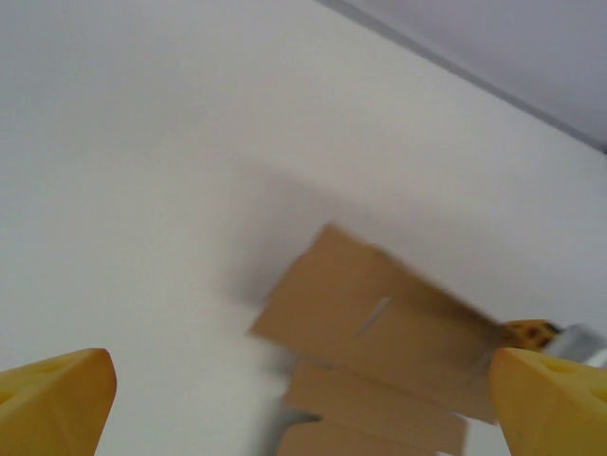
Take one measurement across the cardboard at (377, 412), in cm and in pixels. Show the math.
True size ~ 4.3 cm
Opposite edges: (370, 434), (386, 386)
Size in pixels = sqrt((386 - 370)**2 + (434 - 386)**2) = 51 px
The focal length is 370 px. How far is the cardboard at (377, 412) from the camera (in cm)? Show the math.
Depth = focal length * true size / size in pixels = 370 * 4.3 / 51 = 31.2 cm
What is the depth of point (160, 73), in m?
0.305
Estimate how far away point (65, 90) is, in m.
0.268
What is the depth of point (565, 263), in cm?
52.5
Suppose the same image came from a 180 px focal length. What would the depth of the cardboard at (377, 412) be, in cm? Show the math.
Depth = focal length * true size / size in pixels = 180 * 4.3 / 51 = 15.2 cm
